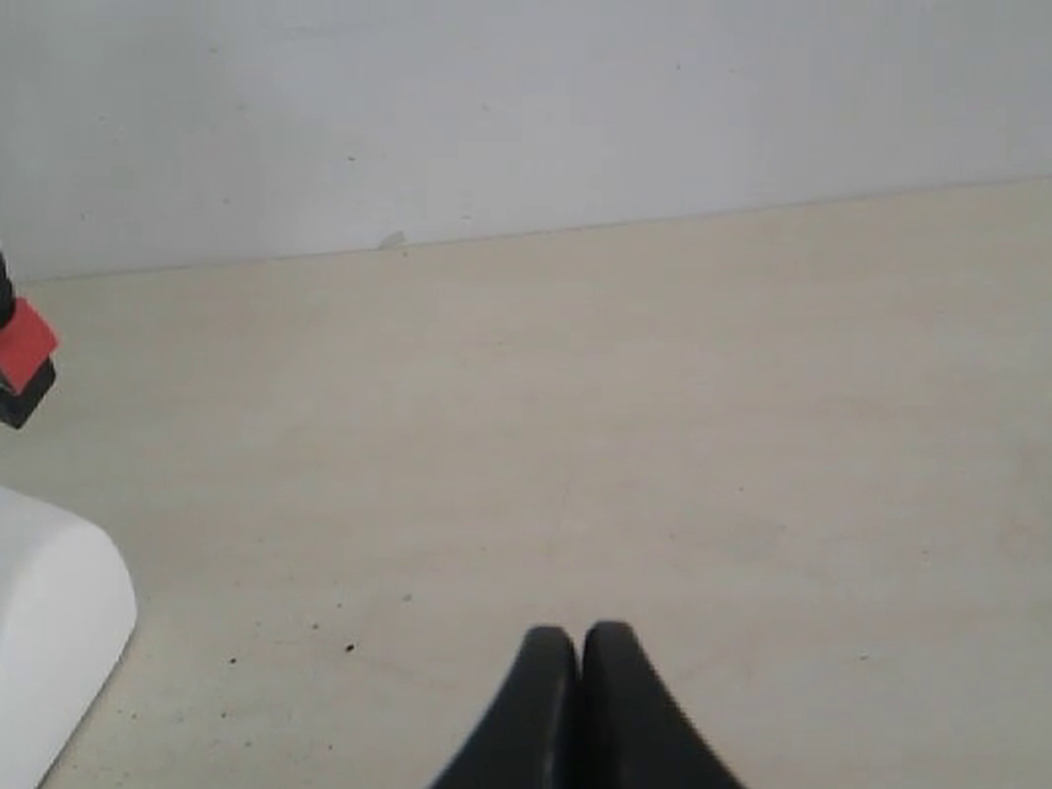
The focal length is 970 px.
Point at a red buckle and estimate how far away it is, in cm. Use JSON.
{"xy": [20, 347], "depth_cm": 32.0}
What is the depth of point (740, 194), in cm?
64.7
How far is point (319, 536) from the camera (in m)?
0.439
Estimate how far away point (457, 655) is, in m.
0.368
